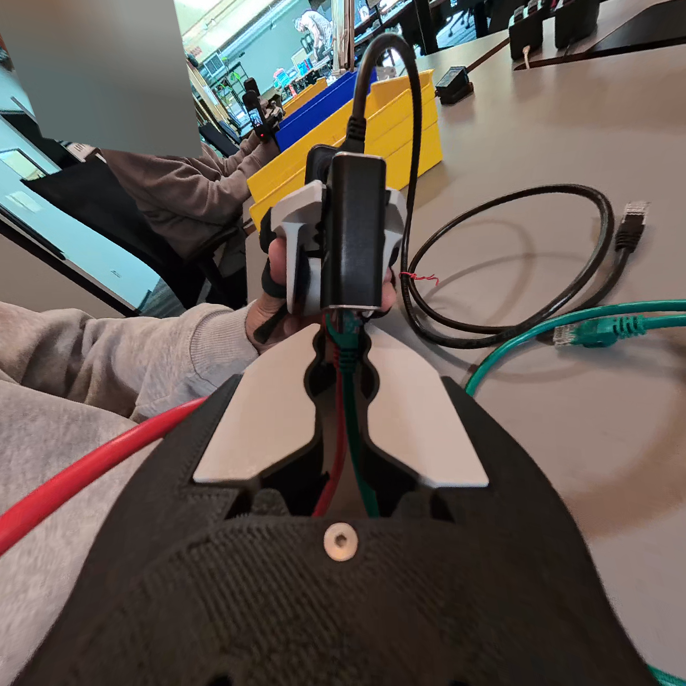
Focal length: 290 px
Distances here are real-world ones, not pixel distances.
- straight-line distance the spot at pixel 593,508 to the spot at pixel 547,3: 740 mm
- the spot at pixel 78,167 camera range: 981 mm
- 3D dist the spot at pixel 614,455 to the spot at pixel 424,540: 144 mm
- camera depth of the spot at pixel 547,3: 464 mm
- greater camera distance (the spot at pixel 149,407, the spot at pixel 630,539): the spot at pixel 149,407
